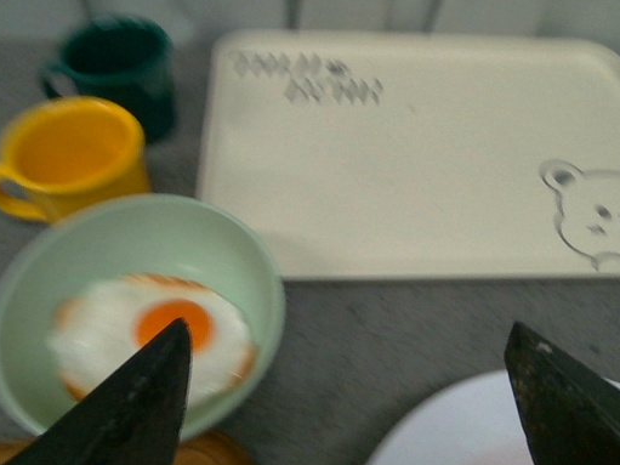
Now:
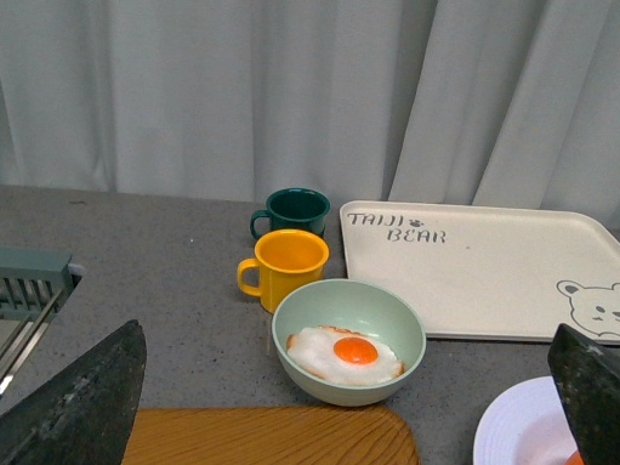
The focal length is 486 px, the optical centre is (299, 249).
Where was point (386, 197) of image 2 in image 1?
[294, 22]
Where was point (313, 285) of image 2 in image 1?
[99, 213]
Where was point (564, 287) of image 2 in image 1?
[553, 174]
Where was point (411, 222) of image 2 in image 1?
[329, 66]
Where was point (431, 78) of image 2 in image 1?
out of view
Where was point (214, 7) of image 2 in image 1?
out of view
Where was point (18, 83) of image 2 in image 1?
out of view
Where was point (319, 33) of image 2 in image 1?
out of view
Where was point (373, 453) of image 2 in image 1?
out of view
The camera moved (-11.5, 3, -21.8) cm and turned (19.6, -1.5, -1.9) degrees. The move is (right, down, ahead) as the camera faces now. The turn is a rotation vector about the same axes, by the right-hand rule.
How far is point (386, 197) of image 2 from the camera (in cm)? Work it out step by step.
Match in image 1: (294, 22)
Lens distortion: small
Corrected for the turn = (294, 22) rotated by (-19.6, 1.5, 1.9) degrees = (311, 203)
Shift in x = 311 - 386 = -75 px
Pixels from centre = 311 - 299 = 12 px
Depth = (focal length * move right - pixels from centre * move ahead) / shift = (486 * (-11.5) - 12 * (-21.8)) / (-75) = (-5589 - (-261.6)) / (-75) = -5327.4 / (-75) = 71.0 cm
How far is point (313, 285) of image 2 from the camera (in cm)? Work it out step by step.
Match in image 1: (99, 213)
Lens distortion: small
Corrected for the turn = (99, 213) rotated by (-19.6, 1.5, 1.9) degrees = (106, 375)
Shift in x = 106 - 313 = -207 px
Pixels from centre = 106 - 299 = -193 px
Depth = (focal length * move right - pixels from centre * move ahead) / shift = (486 * (-11.5) - (-193) * (-21.8)) / (-207) = (-5589 - 4207.4) / (-207) = -9796.4 / (-207) = 47.3 cm
